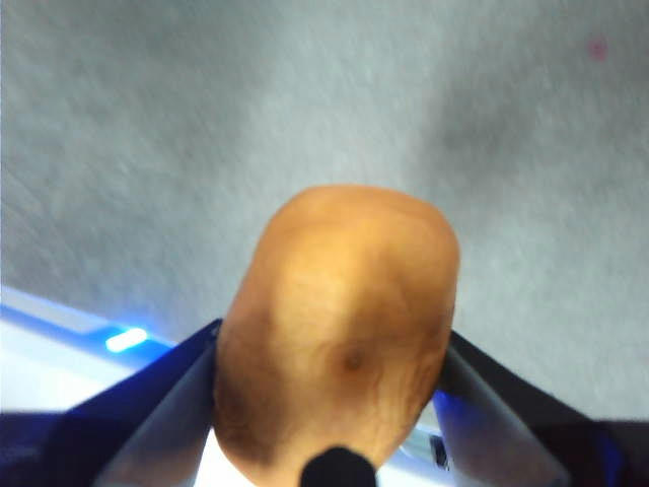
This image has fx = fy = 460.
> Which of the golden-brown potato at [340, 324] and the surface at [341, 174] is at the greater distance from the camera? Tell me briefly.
The surface at [341, 174], by depth.
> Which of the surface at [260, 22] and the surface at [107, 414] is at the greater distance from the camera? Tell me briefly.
The surface at [260, 22], by depth.
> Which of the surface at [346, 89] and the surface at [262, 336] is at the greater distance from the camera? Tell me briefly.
The surface at [346, 89], by depth.
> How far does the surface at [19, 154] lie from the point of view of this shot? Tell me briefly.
The camera is 31 centimetres from the surface at [19, 154].
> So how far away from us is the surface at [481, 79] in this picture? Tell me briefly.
Approximately 28 centimetres.
